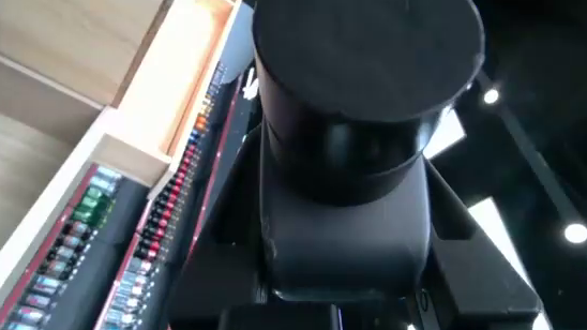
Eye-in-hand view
What depth would a depth sensor at the camera report for pixel <105, 108>?
=> 724 mm
between pixel <10, 19> and pixel <465, 304> which is further from camera
=> pixel <10, 19>
How far away does pixel <28, 124> sit from the point where this was shot?
=> 755 mm
I need to know which is nearer the camera, pixel <51, 64> or pixel <11, 257>.
=> pixel <11, 257>
